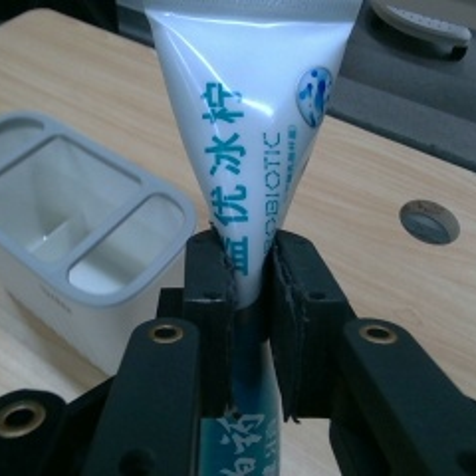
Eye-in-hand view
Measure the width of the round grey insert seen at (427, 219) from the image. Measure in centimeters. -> 4.7 cm.
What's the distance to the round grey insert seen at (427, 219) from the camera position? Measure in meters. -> 0.367 m.
